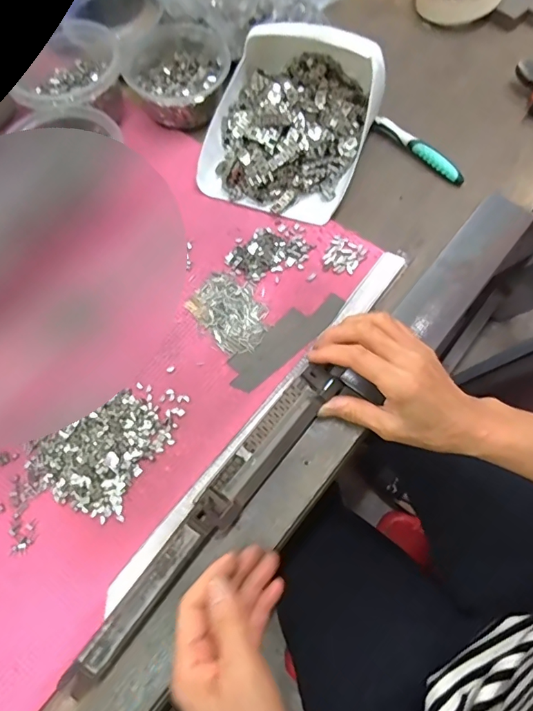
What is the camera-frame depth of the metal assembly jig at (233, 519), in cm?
36.0
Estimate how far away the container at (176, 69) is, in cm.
51.6
